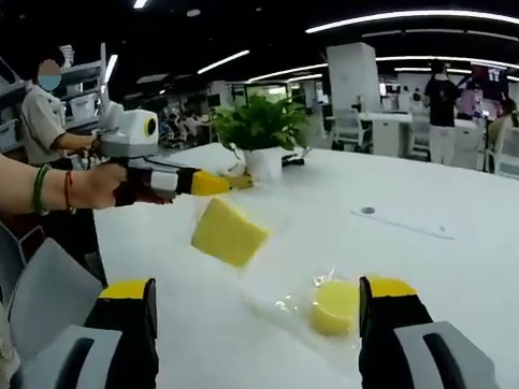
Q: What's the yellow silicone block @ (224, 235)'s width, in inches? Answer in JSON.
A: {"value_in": 3.1}
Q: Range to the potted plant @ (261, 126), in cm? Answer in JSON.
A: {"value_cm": 77.7}
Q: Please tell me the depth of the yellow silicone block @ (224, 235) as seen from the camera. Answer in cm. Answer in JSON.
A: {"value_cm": 27.4}
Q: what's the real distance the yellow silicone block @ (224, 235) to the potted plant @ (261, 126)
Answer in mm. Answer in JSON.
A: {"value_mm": 569}
